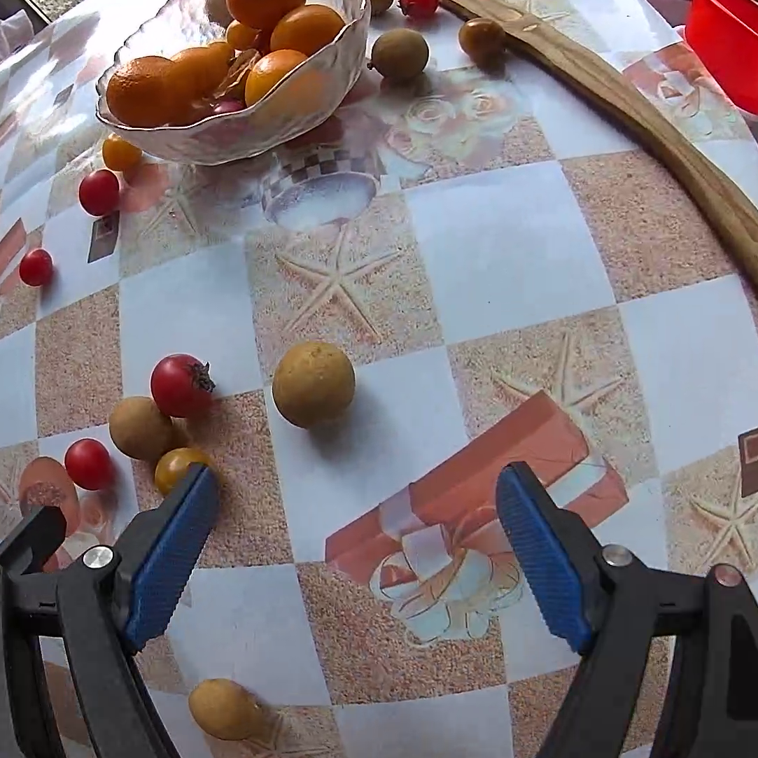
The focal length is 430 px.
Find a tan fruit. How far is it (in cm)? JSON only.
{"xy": [313, 383], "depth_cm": 12.6}
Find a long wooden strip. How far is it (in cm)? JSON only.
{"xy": [675, 159], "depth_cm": 12.7}
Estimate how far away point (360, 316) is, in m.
0.151
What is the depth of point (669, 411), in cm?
12.3
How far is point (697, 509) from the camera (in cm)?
11.3
